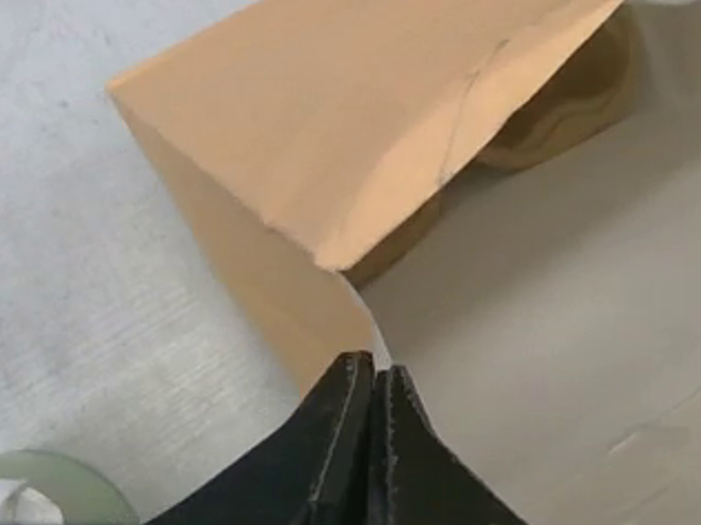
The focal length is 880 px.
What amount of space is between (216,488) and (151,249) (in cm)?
32.7

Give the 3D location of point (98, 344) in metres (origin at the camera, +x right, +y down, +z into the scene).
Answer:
(-0.112, 0.037, 0.396)

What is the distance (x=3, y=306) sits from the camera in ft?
1.298

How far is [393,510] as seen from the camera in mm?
83

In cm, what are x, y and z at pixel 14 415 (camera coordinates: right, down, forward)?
(-14.6, 6.7, 38.7)

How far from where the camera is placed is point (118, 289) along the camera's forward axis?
1.318ft

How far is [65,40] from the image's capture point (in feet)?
1.388

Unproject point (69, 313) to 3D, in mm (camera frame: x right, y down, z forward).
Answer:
(-125, 23, 398)

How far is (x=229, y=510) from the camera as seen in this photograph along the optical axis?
3.27 inches

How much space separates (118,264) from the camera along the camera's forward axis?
15.91 inches

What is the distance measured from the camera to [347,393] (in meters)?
0.123

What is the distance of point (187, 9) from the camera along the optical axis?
432mm

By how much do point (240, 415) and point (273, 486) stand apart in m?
0.311

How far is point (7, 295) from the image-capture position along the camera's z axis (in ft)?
1.301
